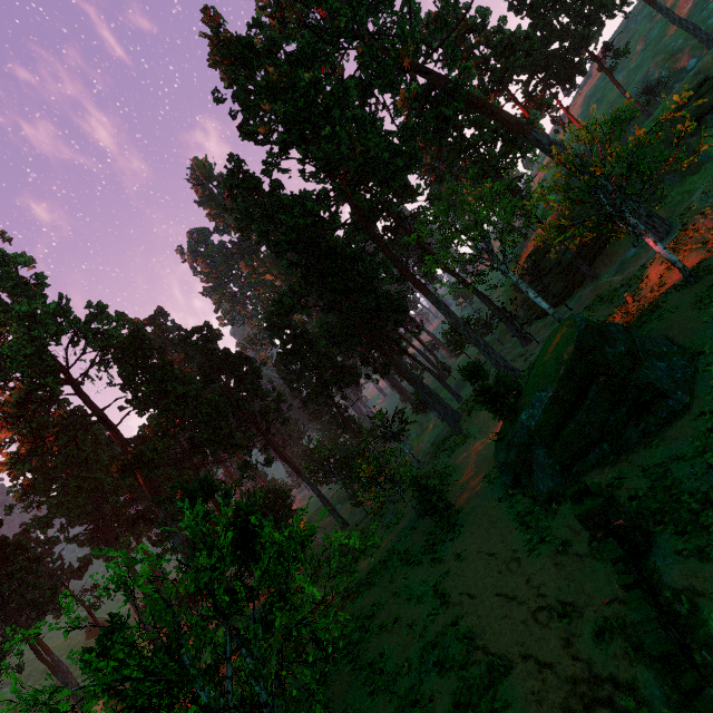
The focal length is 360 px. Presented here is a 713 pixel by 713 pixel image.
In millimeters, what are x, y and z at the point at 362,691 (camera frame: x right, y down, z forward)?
(251, 13719, 14609)

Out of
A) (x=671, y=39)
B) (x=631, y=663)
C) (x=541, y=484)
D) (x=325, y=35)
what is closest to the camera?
(x=631, y=663)

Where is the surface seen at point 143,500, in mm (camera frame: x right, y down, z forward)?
(-30483, 20614, 50938)

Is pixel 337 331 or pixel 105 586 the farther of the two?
pixel 337 331

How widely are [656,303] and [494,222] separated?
66.7 ft

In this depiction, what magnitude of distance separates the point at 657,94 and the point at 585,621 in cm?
6970

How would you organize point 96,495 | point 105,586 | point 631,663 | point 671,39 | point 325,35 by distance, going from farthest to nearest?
point 671,39, point 96,495, point 325,35, point 631,663, point 105,586

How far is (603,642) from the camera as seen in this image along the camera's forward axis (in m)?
9.82

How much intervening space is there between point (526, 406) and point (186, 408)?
32239mm

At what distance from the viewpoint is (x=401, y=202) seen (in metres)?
43.5

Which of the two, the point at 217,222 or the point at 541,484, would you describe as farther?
the point at 217,222

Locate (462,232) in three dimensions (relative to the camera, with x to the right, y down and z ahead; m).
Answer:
(9.48, -11.07, 31.78)

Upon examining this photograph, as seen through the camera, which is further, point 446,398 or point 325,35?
point 446,398

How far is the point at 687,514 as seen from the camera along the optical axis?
10711 millimetres

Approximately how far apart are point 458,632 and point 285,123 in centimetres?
3553

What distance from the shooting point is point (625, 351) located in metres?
15.5

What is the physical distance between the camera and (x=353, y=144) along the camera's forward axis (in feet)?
95.3

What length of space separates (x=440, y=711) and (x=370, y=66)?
123 feet

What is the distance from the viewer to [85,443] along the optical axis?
1843 inches

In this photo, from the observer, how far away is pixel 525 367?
3147 cm

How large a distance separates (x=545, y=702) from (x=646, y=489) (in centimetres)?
753

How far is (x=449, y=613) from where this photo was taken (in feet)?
49.3

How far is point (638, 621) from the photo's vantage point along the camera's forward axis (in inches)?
321
